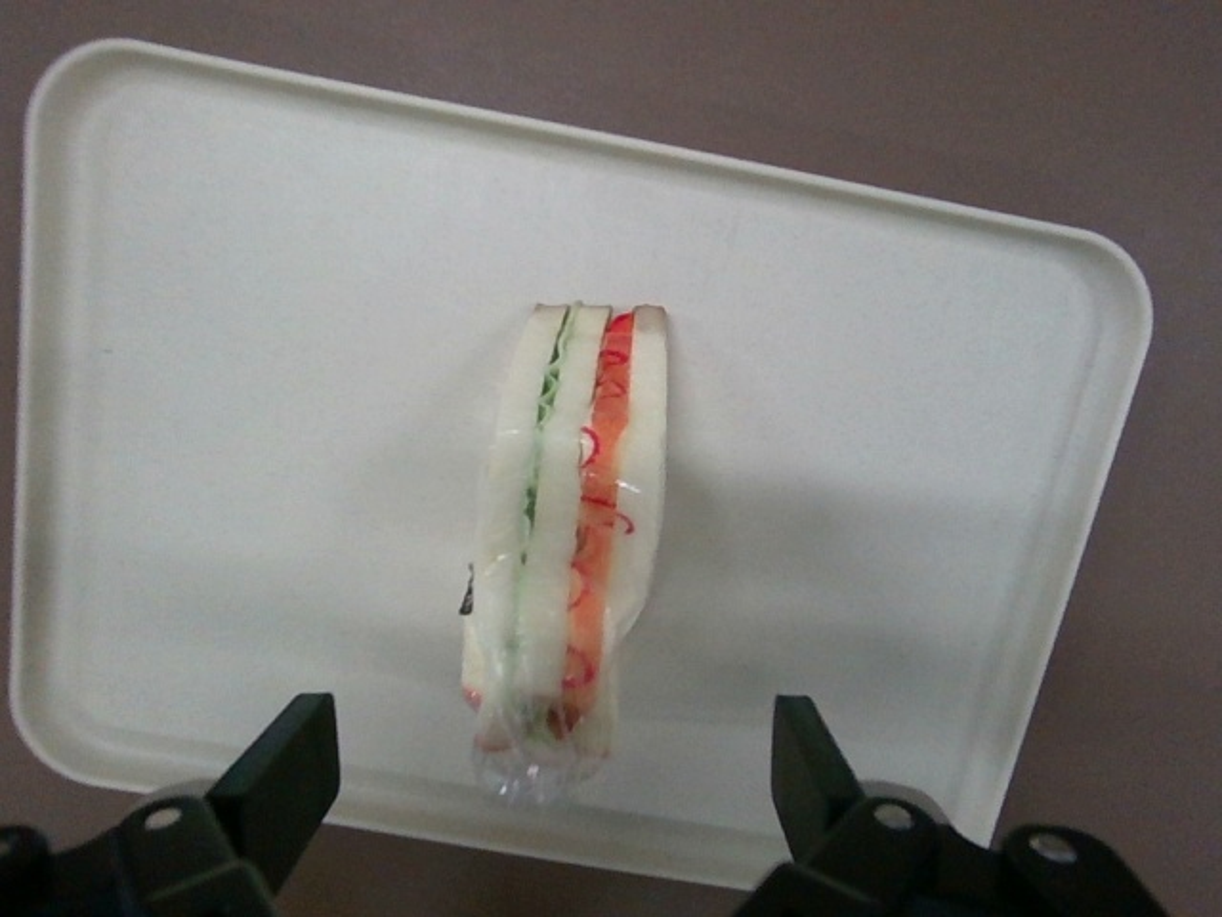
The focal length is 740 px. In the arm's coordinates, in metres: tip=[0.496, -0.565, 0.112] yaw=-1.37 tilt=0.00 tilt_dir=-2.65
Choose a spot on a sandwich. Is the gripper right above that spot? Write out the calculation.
Sandwich: pixel (564, 553)
Spot straight below the gripper: (569, 645)
Error right in the picture: about -0.001 m
Error up in the picture: about 0.024 m
Picture right, in the arm's axes = (cos(yaw), sin(yaw)) = (cos(-1.37), sin(-1.37)) = (0.199, -0.980)
Picture up, in the arm's axes = (-sin(yaw), cos(yaw)) = (0.980, 0.199)
Move = error right * picture right + error up * picture up = -0.001 * (0.199, -0.980) + 0.024 * (0.980, 0.199) = (0.023, 0.006) m
Target = tip + move = (0.496, -0.565) + (0.023, 0.006) = (0.519, -0.559) m
Distance to move = sqrt(0.023^2 + 0.006^2) = 0.024 m
Lined up (within 0.02 m)? 0.024 >= 0.02, so no
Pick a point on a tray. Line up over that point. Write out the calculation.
Tray: pixel (231, 384)
Spot straight below the gripper: (569, 645)
Error right in the picture: about -0.125 m
Error up in the picture: about 0.065 m
Picture right, in the arm's axes = (cos(yaw), sin(yaw)) = (cos(-1.37), sin(-1.37)) = (0.199, -0.980)
Picture up, in the arm's axes = (-sin(yaw), cos(yaw)) = (0.980, 0.199)
Move = error right * picture right + error up * picture up = -0.125 * (0.199, -0.980) + 0.065 * (0.980, 0.199) = (0.039, 0.135) m
Target = tip + move = (0.496, -0.565) + (0.039, 0.135) = (0.535, -0.430) m
Distance to move = sqrt(0.039^2 + 0.135^2) = 0.141 m
Lined up before moving (within 0.02 m)? 0.141 >= 0.02, so no
